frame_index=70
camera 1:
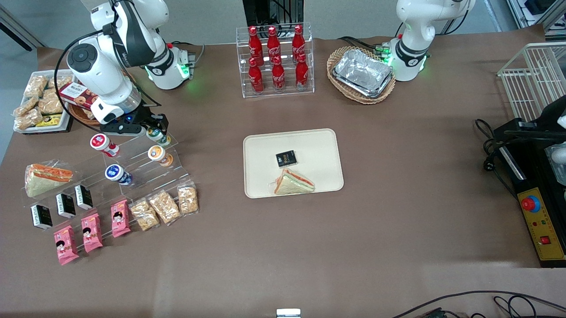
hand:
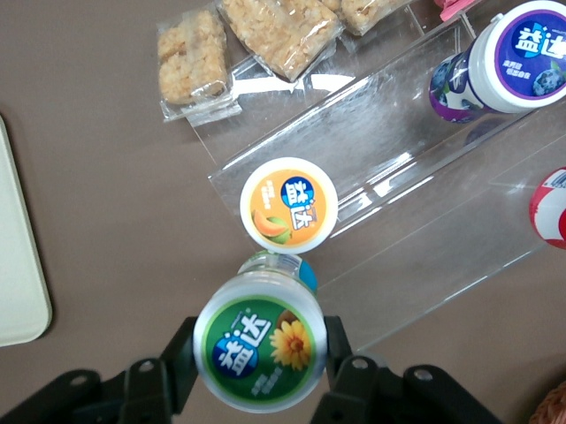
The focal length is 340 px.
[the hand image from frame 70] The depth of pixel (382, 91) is 33.2cm.
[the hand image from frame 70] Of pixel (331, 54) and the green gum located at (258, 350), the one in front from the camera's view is the green gum located at (258, 350).
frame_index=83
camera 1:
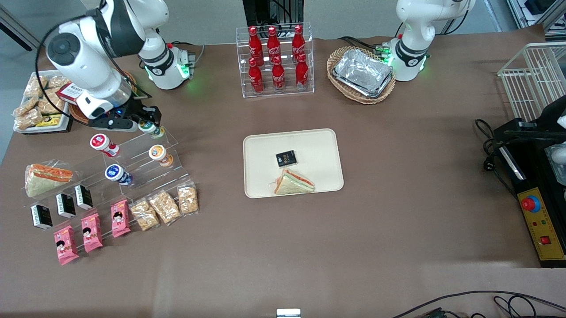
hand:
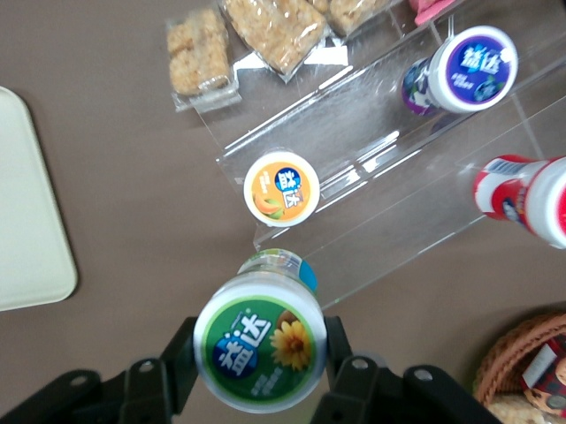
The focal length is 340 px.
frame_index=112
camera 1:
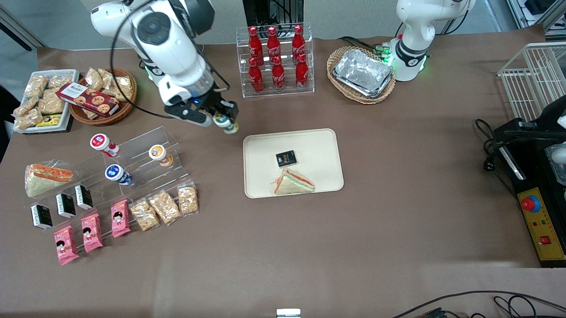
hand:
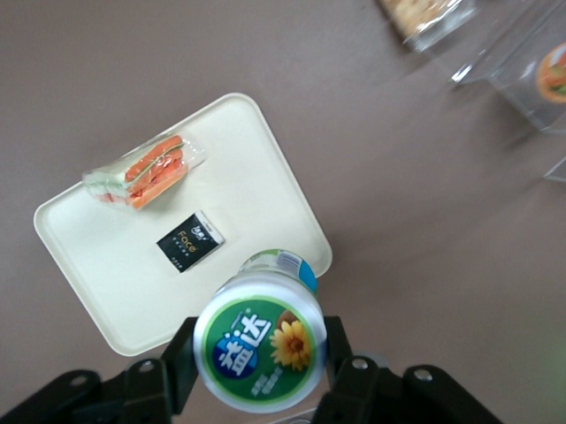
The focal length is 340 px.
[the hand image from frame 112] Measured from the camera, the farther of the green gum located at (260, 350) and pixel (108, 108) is pixel (108, 108).
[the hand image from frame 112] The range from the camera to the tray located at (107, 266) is 50.7cm.
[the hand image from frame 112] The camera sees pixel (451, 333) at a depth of 46.6cm.
